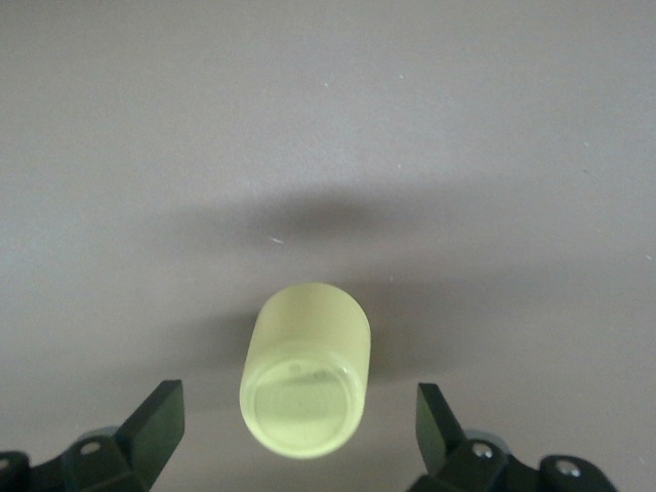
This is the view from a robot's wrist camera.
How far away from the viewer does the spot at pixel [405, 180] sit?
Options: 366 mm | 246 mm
246 mm
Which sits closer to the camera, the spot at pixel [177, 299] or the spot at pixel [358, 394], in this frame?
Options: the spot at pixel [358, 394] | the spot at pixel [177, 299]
the spot at pixel [358, 394]
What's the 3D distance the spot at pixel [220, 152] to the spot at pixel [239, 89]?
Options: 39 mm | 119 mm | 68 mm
39 mm
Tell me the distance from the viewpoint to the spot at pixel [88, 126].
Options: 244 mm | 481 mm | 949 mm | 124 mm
244 mm
